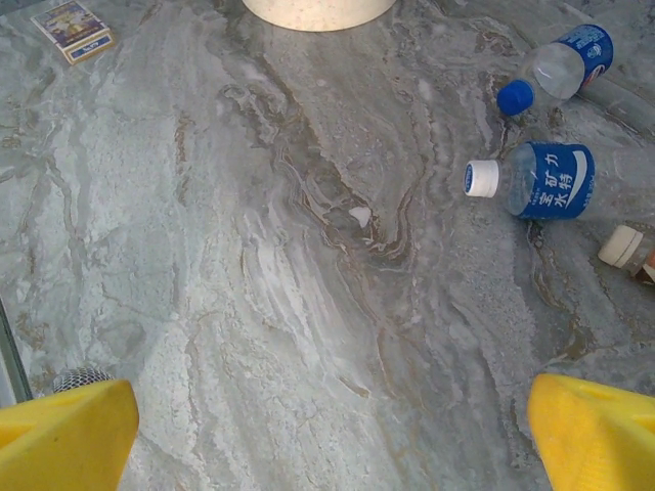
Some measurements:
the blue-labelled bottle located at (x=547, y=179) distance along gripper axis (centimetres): 22.7
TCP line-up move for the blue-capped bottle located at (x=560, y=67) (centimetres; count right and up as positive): (+22.3, +6.6)
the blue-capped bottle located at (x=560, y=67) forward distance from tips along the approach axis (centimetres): 34.8
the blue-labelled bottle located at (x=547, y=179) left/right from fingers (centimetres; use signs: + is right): +16.7
